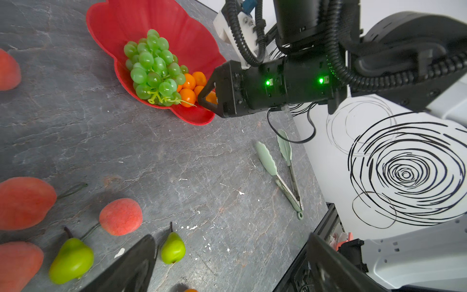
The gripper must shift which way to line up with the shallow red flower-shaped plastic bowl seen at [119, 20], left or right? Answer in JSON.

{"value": "left"}

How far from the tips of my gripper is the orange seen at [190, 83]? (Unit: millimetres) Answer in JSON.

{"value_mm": 288}

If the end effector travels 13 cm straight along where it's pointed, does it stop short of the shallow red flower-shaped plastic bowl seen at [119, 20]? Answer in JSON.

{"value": true}

